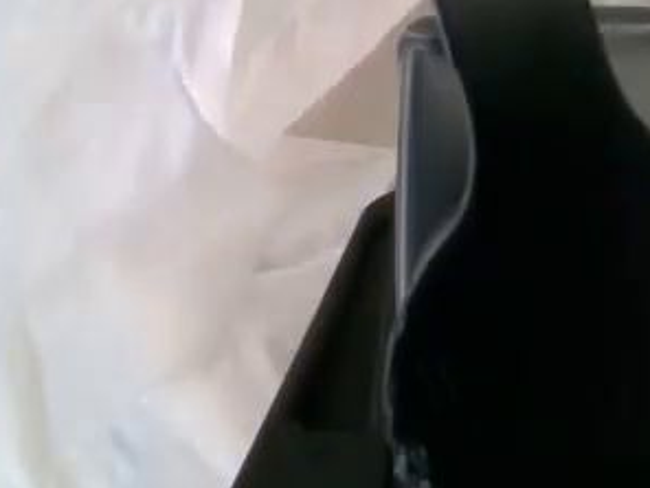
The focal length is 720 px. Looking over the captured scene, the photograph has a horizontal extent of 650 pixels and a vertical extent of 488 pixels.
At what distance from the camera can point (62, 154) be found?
0.467 ft

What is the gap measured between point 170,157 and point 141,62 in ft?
0.074

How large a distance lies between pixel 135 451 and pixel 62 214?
0.239 feet

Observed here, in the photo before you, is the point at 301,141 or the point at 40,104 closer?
the point at 40,104

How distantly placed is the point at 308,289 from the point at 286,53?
0.078 meters

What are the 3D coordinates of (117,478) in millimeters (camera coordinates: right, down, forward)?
(-49, 57, 185)

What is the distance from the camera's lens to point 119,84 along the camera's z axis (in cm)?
13.9

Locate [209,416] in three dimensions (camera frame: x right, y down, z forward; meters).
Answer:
(-0.032, 0.050, 0.217)

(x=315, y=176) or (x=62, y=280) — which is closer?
(x=62, y=280)

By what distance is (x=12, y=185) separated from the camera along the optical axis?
142 mm

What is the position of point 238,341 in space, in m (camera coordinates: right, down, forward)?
(-0.026, 0.031, 0.239)

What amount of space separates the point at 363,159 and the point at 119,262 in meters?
0.112

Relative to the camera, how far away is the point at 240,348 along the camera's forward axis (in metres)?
0.239

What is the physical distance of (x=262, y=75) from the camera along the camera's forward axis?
243 millimetres

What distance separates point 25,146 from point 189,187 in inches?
1.56

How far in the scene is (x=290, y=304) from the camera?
250 millimetres

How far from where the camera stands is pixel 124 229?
168 mm

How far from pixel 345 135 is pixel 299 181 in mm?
24

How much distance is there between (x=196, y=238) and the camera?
0.638 feet

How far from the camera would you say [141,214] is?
0.551 ft
